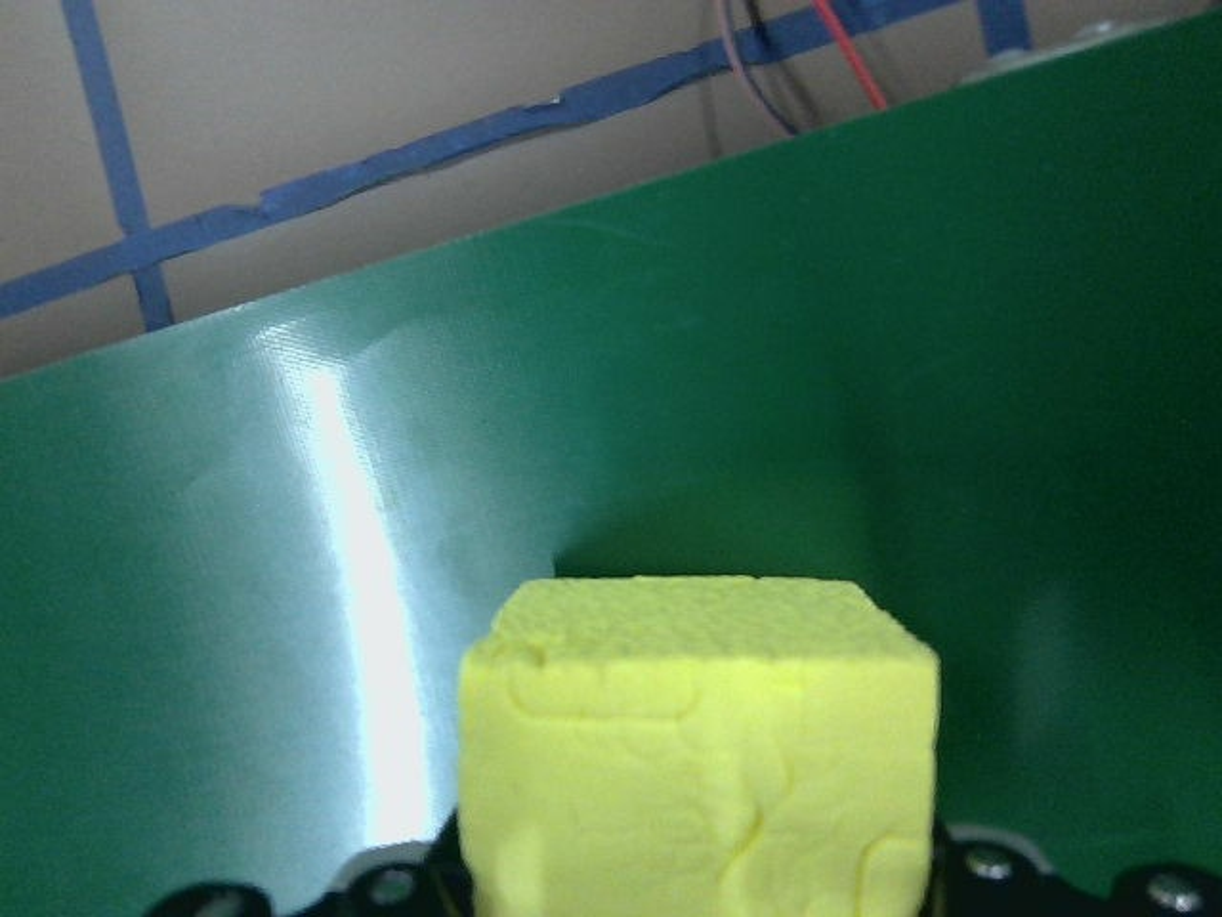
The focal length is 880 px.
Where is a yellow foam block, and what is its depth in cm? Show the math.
Pixel: (694, 746)
Edge pixels: (463, 746), (932, 746)
Size in pixels = 932 - 463 = 469 px
True size ≈ 6.0 cm
Depth = focal length * true size / size in pixels = 880 * 6.0 / 469 = 11.3 cm
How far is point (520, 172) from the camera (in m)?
0.24
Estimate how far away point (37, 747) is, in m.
0.20
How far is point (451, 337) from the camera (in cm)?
17.6
